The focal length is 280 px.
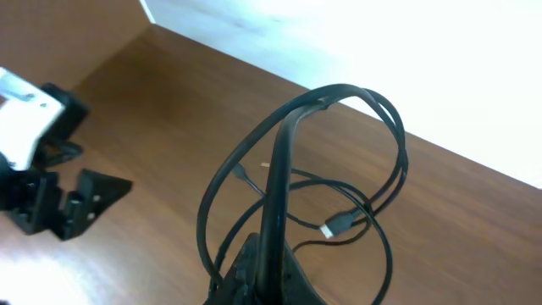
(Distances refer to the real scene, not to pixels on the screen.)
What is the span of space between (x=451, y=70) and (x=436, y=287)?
1.188ft

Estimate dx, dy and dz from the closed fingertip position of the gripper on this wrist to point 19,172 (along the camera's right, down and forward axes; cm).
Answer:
(-21.8, -1.6, 14.4)

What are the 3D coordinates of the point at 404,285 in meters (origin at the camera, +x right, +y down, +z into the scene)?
(0.231, 0.230, 0.465)

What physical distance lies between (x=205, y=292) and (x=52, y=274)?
31.6 cm

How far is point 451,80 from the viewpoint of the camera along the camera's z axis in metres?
0.458

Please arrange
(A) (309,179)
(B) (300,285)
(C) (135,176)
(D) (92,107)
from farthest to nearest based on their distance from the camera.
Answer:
(D) (92,107)
(C) (135,176)
(A) (309,179)
(B) (300,285)

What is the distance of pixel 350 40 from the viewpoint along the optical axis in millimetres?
518

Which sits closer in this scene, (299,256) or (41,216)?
(41,216)

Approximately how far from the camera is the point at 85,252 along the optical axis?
553mm

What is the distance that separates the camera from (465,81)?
446mm

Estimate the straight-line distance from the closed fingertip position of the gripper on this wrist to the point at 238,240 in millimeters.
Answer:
462

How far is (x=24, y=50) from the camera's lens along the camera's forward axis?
66.7 cm

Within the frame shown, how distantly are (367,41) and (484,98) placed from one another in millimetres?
216

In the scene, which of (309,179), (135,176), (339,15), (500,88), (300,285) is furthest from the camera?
(135,176)

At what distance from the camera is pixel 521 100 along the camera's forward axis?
1.367 ft

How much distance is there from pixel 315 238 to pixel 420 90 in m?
0.340

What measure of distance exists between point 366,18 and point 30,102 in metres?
0.474

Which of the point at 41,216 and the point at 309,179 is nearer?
the point at 41,216

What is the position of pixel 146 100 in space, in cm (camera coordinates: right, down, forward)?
(-33.2, -13.9, 74.7)

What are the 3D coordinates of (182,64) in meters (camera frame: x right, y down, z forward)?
(-0.253, -0.254, 0.805)

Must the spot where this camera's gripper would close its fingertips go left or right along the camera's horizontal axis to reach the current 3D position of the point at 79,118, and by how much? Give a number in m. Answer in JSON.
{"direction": "left", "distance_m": 0.183}

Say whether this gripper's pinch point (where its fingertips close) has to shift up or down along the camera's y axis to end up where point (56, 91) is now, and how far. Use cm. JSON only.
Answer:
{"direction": "up", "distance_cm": 8.8}

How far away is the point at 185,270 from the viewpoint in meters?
0.516

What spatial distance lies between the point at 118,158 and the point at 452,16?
2.334 feet

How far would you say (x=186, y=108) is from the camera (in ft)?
2.353

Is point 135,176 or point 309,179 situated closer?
point 309,179

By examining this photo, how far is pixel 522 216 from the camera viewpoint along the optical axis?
1.642 feet
